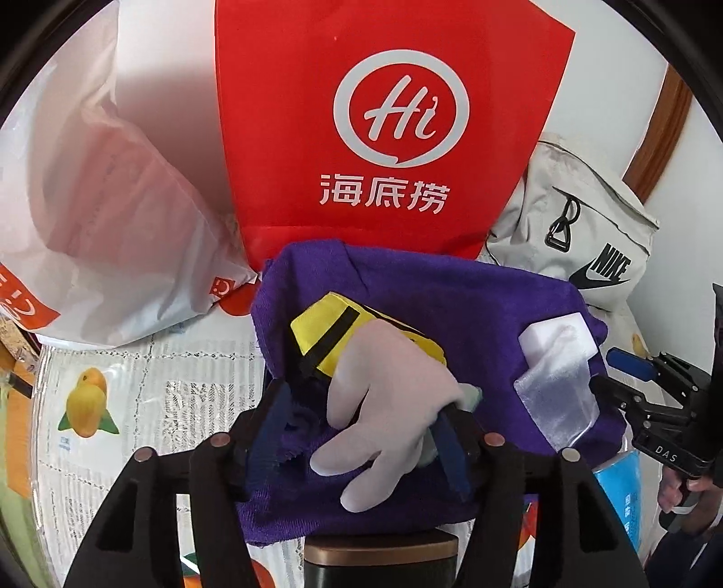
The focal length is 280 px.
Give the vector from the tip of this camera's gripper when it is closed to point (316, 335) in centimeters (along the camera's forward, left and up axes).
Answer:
(5.3, 2.7, 2.1)

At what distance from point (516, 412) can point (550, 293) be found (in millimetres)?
147

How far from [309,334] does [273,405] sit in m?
0.091

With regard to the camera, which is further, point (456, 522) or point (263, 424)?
point (456, 522)

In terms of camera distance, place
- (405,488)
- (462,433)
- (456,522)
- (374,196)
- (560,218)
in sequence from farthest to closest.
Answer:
(560,218) > (374,196) > (405,488) > (456,522) > (462,433)

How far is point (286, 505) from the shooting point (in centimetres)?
12.1

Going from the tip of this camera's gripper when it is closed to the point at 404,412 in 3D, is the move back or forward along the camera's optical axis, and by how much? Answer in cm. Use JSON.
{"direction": "back", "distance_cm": 2.1}

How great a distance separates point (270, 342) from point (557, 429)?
25.4 centimetres

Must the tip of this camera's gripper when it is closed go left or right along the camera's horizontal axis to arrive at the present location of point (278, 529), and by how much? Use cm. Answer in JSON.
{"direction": "left", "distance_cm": 4.0}

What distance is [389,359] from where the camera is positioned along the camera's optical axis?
4.98 inches

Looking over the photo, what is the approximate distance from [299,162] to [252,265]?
4.49 inches

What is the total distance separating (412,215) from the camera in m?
0.208

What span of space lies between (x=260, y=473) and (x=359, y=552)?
2.72 inches

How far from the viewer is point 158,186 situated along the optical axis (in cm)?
13.0

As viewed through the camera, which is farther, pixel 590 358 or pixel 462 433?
pixel 590 358

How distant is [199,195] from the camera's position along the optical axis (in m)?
0.177

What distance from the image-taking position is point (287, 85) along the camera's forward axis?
114 millimetres

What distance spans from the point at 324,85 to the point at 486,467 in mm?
190

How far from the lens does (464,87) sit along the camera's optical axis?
11.8cm

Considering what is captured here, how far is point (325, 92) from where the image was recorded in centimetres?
12.1

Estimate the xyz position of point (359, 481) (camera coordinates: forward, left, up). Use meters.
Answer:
(0.118, -0.001, -0.081)

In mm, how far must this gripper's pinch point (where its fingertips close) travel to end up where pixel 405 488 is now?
88

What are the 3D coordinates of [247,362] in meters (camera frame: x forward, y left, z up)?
(0.199, 0.084, -0.037)

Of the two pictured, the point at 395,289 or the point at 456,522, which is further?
the point at 395,289

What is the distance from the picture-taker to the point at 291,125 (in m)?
0.138

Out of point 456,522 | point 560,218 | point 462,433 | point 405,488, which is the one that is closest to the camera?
point 462,433

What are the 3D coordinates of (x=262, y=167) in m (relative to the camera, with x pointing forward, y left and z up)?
(0.161, 0.064, 0.099)
